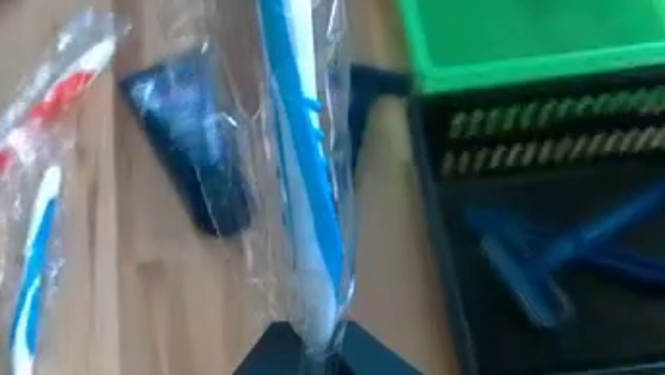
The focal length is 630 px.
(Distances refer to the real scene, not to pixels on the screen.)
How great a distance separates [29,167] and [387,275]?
0.561 ft

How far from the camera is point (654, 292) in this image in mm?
259

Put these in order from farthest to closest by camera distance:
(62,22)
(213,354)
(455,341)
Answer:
1. (62,22)
2. (213,354)
3. (455,341)

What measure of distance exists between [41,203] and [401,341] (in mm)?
169

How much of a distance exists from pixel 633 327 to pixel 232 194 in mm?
168

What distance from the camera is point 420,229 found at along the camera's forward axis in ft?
0.890

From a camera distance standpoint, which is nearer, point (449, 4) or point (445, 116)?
point (445, 116)

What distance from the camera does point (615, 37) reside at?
1.039ft

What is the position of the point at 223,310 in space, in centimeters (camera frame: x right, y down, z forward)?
(-4.5, 5.1, 25.4)

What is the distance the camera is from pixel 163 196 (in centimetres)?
27.8

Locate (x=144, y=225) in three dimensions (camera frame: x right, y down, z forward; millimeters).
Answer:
(-84, 17, 271)

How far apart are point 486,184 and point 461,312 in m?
0.090

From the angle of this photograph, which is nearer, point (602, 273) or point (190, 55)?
point (602, 273)

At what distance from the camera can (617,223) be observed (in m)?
0.263

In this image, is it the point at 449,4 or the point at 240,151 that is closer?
the point at 240,151

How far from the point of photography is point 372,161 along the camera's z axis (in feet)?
0.940

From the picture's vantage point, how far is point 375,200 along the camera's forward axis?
0.911 ft

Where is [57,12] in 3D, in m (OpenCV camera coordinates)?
(-0.146, -0.093, 0.326)

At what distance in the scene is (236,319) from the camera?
25.2 cm

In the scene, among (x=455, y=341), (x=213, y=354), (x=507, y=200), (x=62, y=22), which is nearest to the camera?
(x=455, y=341)

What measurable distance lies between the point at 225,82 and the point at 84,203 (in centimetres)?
8.9

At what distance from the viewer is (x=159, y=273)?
0.260 metres

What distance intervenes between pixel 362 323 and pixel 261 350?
0.550 ft
